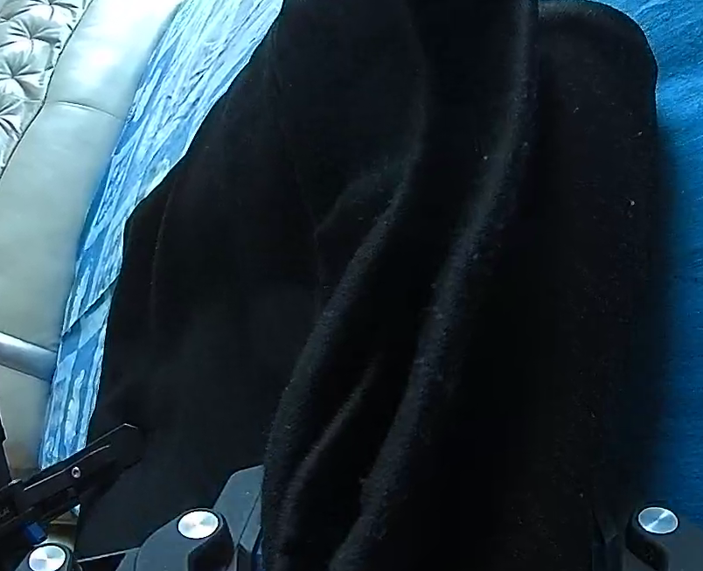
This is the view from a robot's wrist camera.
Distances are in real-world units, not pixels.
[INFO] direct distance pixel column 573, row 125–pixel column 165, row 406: 0.207 m
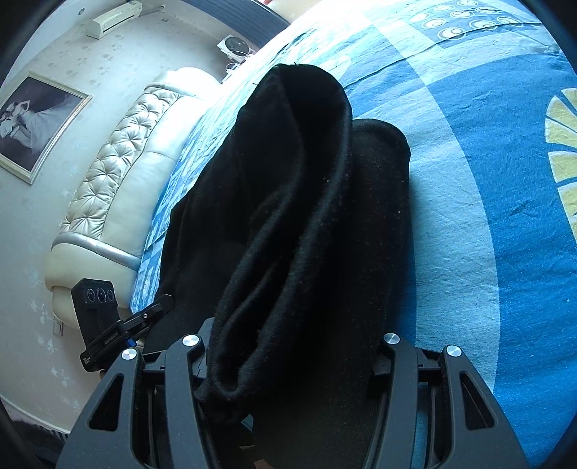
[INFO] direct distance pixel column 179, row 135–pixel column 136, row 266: 0.845 m
